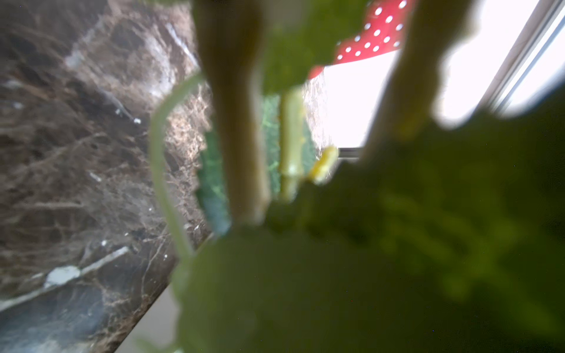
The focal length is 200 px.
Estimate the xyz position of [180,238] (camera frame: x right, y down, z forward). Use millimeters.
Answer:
(-65, 38, 130)

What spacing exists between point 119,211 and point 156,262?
3.7 cm

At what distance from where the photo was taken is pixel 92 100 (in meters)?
0.086

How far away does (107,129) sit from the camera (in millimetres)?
92

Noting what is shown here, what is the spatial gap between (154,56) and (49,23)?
1.60 inches

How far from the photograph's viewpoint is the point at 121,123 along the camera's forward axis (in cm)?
9.7

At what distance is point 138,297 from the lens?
10.7cm

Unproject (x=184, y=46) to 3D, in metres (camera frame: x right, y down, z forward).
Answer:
(-0.062, -0.079, 0.129)

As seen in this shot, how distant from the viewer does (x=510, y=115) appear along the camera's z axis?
46mm

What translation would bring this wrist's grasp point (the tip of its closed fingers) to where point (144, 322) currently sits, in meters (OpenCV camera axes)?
(-0.074, 0.024, 0.013)

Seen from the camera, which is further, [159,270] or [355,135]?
[355,135]

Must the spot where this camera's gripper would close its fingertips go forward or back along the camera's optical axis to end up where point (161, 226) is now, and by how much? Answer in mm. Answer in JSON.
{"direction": "forward", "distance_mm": 23}

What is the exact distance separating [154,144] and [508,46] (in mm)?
689

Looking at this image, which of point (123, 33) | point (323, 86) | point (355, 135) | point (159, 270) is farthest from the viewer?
point (355, 135)

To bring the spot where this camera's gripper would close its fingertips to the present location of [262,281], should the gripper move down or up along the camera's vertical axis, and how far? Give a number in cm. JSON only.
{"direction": "up", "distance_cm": 3.0}

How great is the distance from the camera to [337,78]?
58.4cm

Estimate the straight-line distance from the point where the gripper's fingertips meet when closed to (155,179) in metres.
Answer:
0.088

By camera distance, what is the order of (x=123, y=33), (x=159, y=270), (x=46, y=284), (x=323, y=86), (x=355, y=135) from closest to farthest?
(x=46, y=284) < (x=123, y=33) < (x=159, y=270) < (x=323, y=86) < (x=355, y=135)

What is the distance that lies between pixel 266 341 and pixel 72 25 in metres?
0.127

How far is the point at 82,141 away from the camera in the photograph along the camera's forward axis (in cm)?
8.4

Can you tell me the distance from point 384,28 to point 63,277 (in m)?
0.341

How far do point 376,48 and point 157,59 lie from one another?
0.884 ft

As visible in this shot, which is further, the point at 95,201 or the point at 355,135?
the point at 355,135

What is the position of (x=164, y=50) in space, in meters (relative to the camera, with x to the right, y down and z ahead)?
(-0.067, -0.069, 0.116)

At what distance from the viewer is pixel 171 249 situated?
0.408ft

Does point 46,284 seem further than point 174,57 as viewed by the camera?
No

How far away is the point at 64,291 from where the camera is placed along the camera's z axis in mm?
80
